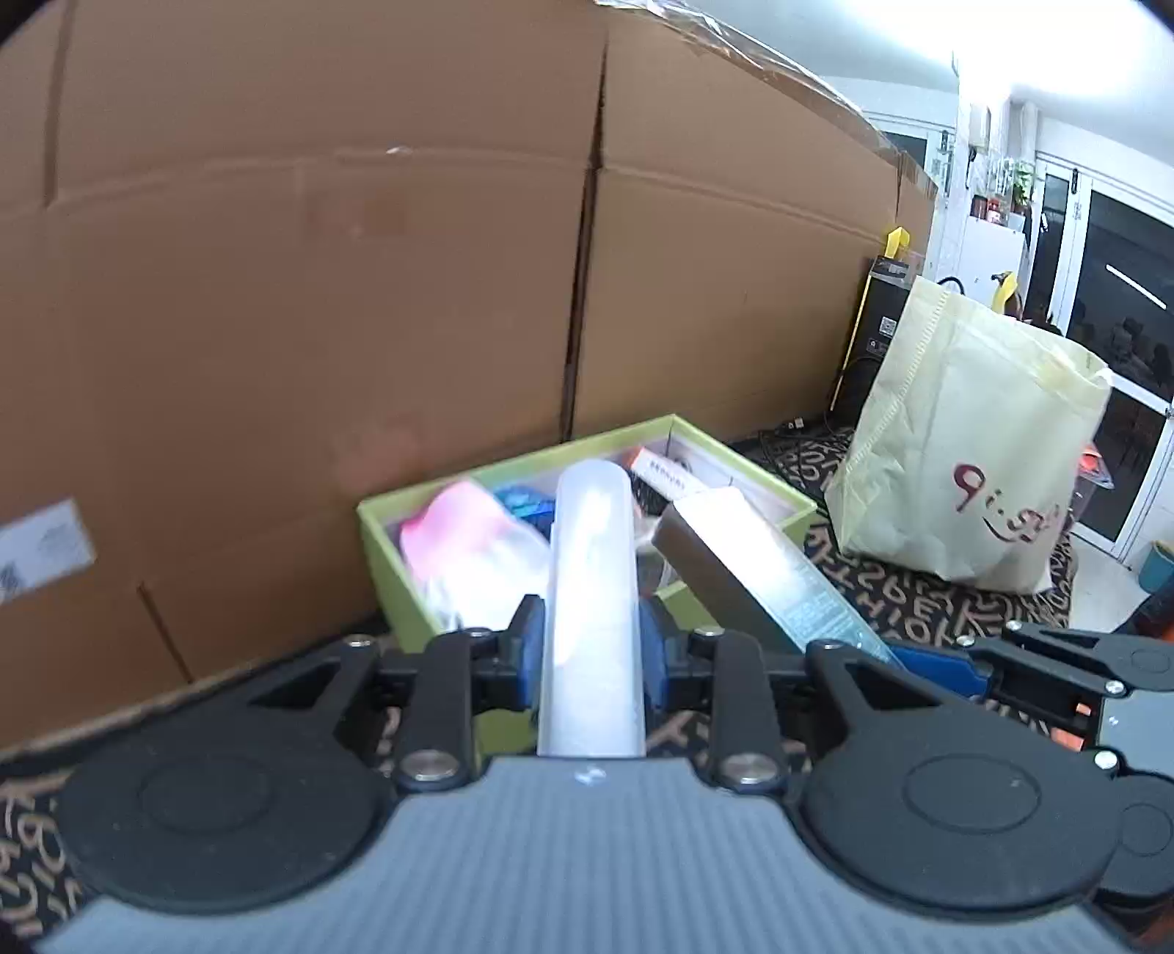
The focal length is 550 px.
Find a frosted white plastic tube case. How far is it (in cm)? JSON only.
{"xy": [593, 587], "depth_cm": 13.7}
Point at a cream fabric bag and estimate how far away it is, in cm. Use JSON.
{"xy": [968, 454], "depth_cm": 38.7}
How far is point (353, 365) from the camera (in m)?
0.299
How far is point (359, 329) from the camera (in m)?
0.292
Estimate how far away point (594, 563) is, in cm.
14.4
